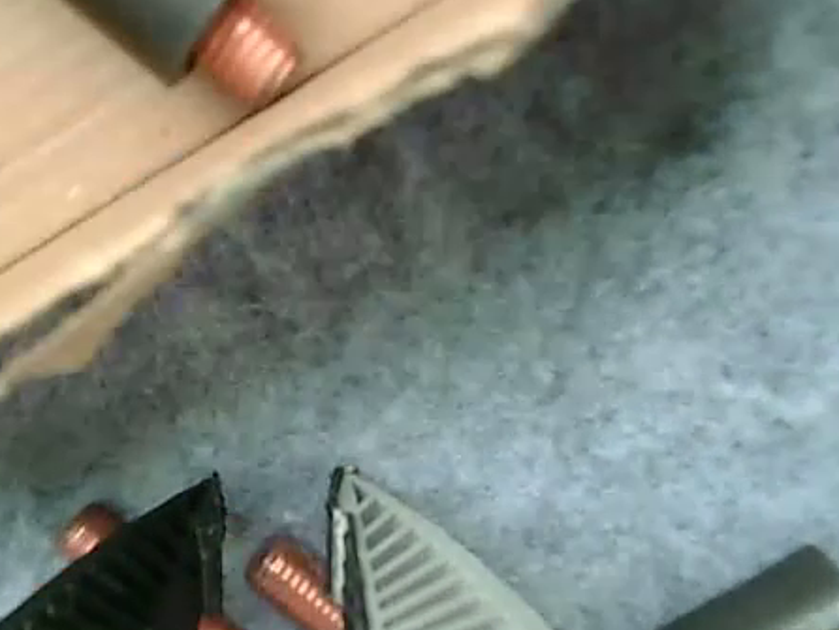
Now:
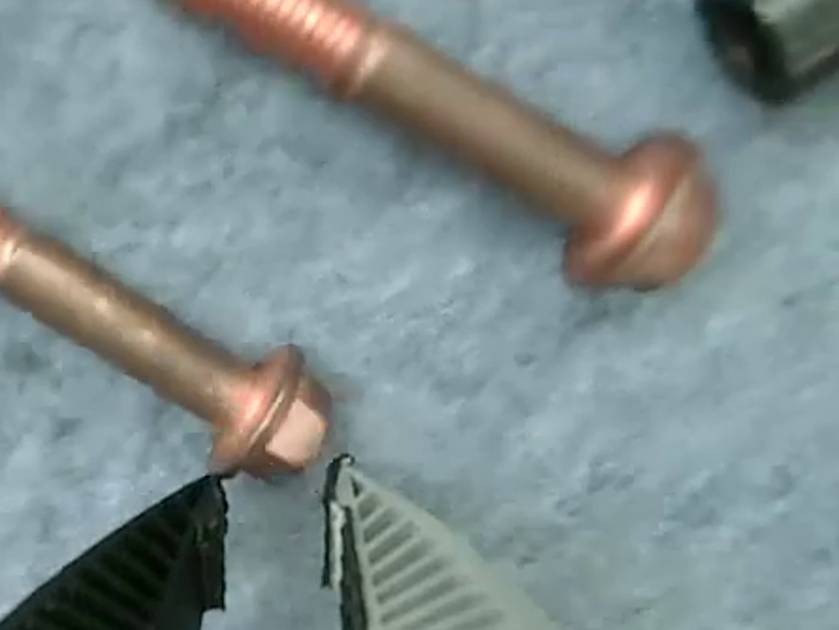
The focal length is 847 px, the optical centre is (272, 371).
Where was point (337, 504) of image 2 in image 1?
on the gripper
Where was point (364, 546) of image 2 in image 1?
on the gripper
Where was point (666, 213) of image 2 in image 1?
out of view
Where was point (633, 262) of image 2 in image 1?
out of view
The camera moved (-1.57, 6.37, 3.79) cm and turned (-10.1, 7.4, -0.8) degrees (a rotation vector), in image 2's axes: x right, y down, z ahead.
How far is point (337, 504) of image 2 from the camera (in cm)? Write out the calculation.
Same point in image 1: it moves with the camera, so can't triangulate
Estimated depth ≈ 11.7 cm
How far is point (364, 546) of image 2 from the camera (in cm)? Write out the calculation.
Same point in image 1: it moves with the camera, so can't triangulate
Estimated depth ≈ 10.8 cm
